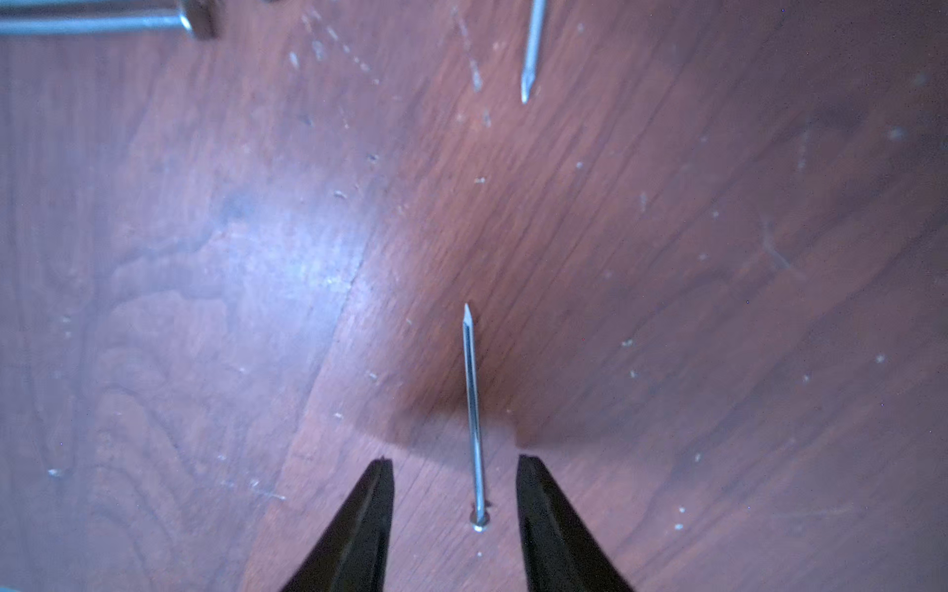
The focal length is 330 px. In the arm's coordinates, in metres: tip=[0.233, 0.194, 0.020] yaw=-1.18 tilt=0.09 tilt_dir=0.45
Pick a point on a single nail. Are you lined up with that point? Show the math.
Single nail: pixel (474, 410)
Where the gripper would land: (460, 448)
Error right in the image ≈ 0.004 m
Error up in the image ≈ 0.016 m
Image right, in the arm's axes = (cos(yaw), sin(yaw)) = (cos(-1.18), sin(-1.18)) = (0.381, -0.925)
Image up, in the arm's axes = (-sin(yaw), cos(yaw)) = (0.925, 0.381)
Move = error right × image right + error up × image up = 0.004 × (0.381, -0.925) + 0.016 × (0.925, 0.381) = (0.016, 0.002) m
Goal = tip + move = (0.233, 0.194) + (0.016, 0.002) = (0.249, 0.196) m
Distance to move = √(0.016² + 0.002²) = 0.016 m
Lined up (within 0.02 m)? 0.016 < 0.02, so yes
